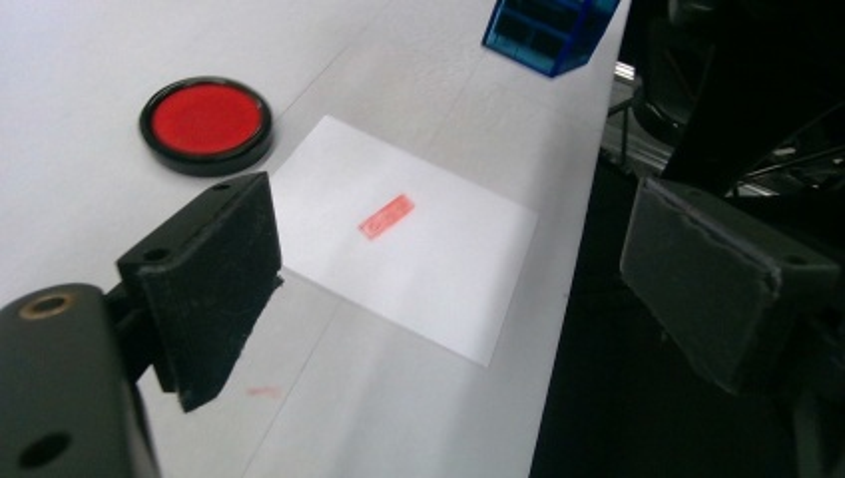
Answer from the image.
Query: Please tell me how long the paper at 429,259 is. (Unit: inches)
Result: 6in
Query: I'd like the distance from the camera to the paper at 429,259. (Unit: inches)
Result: 9in
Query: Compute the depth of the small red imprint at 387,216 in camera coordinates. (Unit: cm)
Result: 24cm
